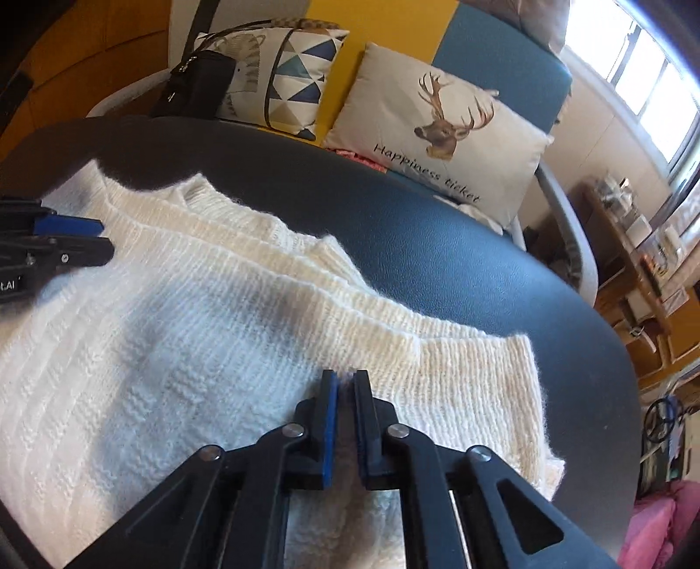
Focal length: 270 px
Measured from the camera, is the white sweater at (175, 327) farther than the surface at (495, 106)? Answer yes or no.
No.
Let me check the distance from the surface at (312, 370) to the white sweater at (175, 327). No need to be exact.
6 cm.
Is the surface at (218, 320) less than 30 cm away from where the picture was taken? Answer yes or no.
Yes.
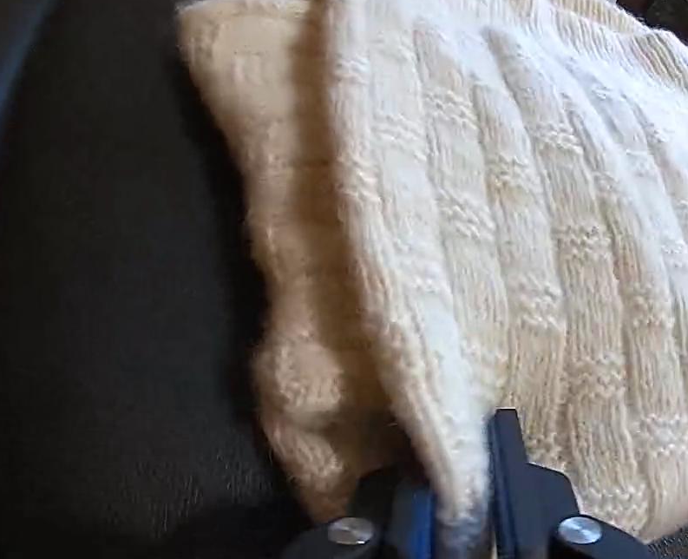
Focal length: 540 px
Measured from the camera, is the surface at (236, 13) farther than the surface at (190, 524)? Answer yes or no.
Yes.
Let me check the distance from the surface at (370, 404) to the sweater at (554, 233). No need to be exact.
7 cm.
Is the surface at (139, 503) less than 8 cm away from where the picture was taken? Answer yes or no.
No.
